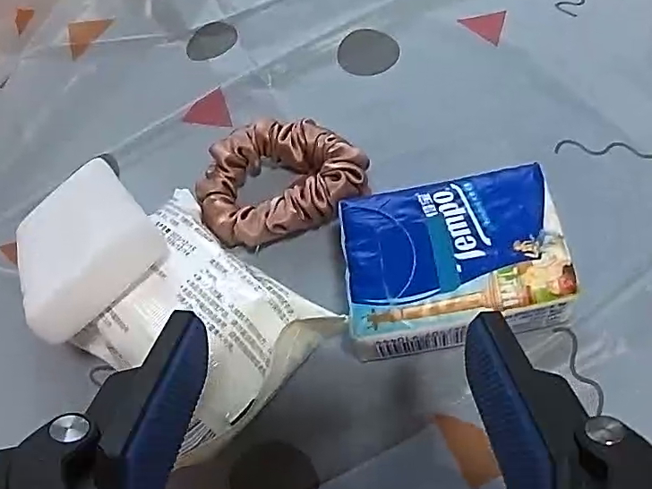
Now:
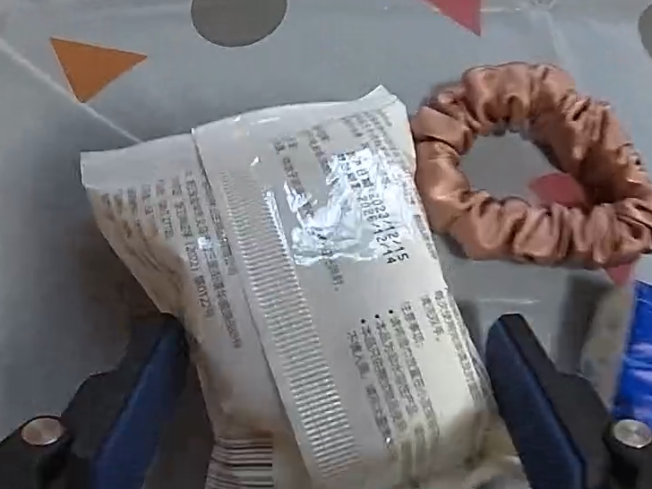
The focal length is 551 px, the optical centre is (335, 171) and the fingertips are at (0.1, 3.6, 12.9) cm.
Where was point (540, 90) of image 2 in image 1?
[255, 135]
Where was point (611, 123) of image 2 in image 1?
[306, 128]
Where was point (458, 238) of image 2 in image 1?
[242, 240]
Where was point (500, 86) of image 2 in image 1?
[231, 145]
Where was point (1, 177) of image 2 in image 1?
[1, 339]
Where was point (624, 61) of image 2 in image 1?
[331, 87]
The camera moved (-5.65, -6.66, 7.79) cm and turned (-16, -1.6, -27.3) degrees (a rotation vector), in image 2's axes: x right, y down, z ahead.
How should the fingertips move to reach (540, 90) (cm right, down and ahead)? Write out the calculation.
Same point in image 1: (255, 135)
Lens distortion: small
Corrected for the turn = (255, 135) rotated by (16, 1.6, 27.3) degrees = (330, -53)
Disparity in x = 330 - 540 = -210 px
Pixels from centre = 330 - 335 = -5 px
Depth = (focal length * move right - pixels from centre * move ahead) / disparity = (551 * (-5.65) - (-5) * 7.79) / (-210) = (-3113.15 - (-38.95)) / (-210) = -3074.2 / (-210) = 14.6 cm
Right of the camera ≈ 5.8 cm
Down from the camera ≈ -2.3 cm
From the fingertips = (right, down, depth) - fingertips = (5.8, -2.3, 14.6) - (0.1, 3.6, 12.9) = (5.7, -5.9, 1.7) cm
Between the fingers? no
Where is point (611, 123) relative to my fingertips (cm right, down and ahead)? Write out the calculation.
Same point in image 1: (306, 128)
Lens distortion: too large to triangulate
Estimated depth ≈ 13.7 cm
Right of the camera ≈ 7.6 cm
Down from the camera ≈ -1.3 cm
From the fingertips = (right, down, depth) - fingertips = (7.6, -1.3, 13.7) - (0.1, 3.6, 12.9) = (7.5, -4.9, 0.8) cm
Between the fingers? no
